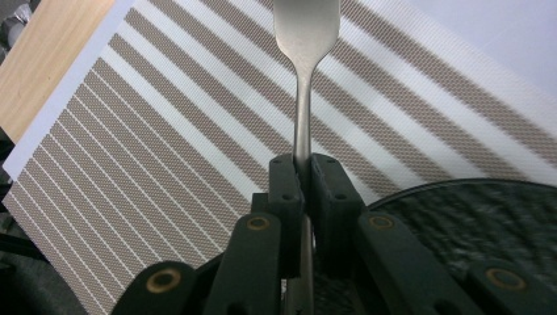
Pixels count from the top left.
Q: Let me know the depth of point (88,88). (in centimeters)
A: around 23.0 centimetres
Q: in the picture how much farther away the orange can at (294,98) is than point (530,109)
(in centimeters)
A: no orange can visible
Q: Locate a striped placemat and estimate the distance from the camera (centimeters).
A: (132,151), 21.6 centimetres
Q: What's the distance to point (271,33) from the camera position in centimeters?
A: around 19.0 centimetres
